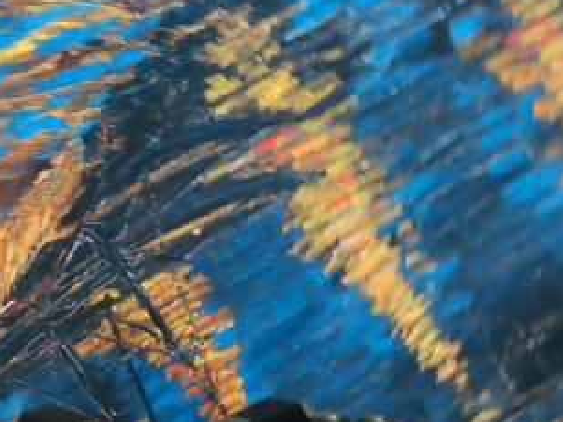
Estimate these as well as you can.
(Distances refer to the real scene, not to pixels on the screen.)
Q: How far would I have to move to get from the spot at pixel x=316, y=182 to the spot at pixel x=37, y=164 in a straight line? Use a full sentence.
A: The segment joining the spot at pixel x=316, y=182 and the spot at pixel x=37, y=164 has a length of 14.8 cm.
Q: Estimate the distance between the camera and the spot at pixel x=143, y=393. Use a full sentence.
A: The distance from the camera to the spot at pixel x=143, y=393 is 44.9 cm.
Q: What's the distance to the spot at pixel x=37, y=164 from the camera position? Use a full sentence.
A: The spot at pixel x=37, y=164 appears at a camera distance of 41.8 cm.
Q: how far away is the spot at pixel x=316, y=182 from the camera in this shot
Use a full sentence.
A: The spot at pixel x=316, y=182 lies at roughly 44.7 cm from the camera.
